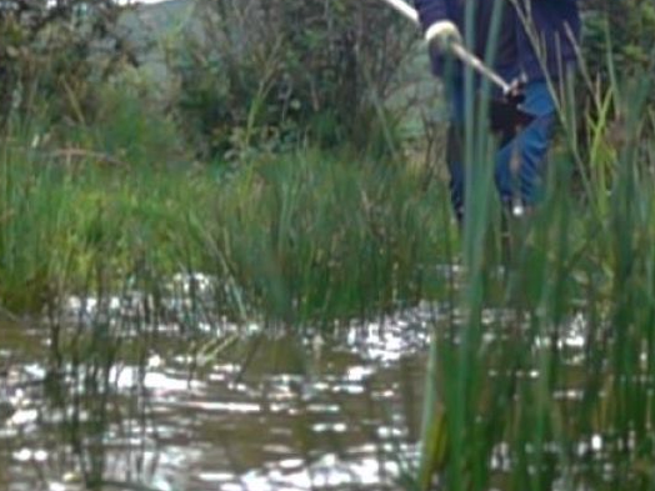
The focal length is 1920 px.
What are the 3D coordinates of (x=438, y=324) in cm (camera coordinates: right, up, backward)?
(14, -10, -236)

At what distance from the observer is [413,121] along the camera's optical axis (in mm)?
15596

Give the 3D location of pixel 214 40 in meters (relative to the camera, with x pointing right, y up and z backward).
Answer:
(-0.88, 1.60, -15.14)

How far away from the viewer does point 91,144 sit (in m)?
8.59

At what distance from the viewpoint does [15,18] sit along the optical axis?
10256mm

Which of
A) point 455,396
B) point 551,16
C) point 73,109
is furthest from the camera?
point 73,109

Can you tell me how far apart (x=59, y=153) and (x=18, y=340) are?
3.19 feet

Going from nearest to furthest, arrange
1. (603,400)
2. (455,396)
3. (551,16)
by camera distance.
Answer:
(455,396), (603,400), (551,16)

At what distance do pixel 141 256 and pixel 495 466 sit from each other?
112 inches

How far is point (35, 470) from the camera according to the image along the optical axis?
2.80m

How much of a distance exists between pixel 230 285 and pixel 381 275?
1.47 ft

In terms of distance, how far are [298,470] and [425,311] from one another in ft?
7.82

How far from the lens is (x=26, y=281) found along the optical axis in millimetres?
5289

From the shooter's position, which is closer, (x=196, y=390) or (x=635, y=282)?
(x=635, y=282)

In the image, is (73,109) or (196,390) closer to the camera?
(196,390)

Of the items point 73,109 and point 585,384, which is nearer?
point 585,384

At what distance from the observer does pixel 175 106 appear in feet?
47.7

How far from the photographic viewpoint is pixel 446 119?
474cm

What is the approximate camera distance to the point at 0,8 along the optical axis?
401 inches

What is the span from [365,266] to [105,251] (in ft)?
2.20

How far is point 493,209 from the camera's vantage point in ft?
8.53

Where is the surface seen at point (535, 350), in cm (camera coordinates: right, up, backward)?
(26, -13, -240)

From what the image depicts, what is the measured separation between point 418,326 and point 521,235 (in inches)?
96.1
